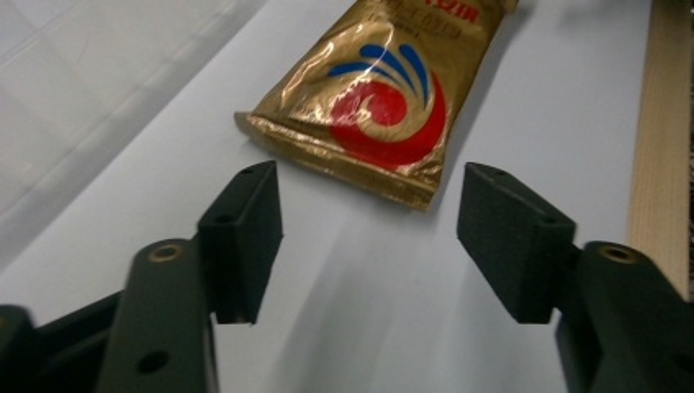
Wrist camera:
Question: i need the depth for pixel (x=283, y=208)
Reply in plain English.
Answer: Depth: 6.1 inches.

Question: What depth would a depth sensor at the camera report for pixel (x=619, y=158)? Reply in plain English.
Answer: Roughly 6.4 inches from the viewpoint.

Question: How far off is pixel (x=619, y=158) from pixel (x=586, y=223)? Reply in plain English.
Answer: Around 1.7 inches, point to point.

